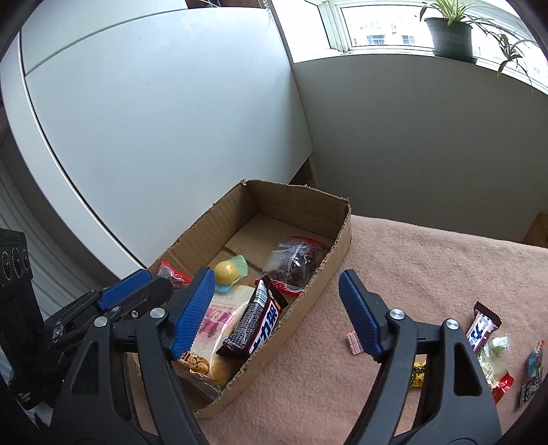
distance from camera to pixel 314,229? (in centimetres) 26 centimetres
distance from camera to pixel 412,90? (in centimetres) 39 centimetres
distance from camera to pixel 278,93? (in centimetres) 49 centimetres
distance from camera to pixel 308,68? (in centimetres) 50 centimetres
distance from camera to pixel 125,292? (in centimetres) 14 centimetres
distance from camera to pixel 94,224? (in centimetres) 20 centimetres
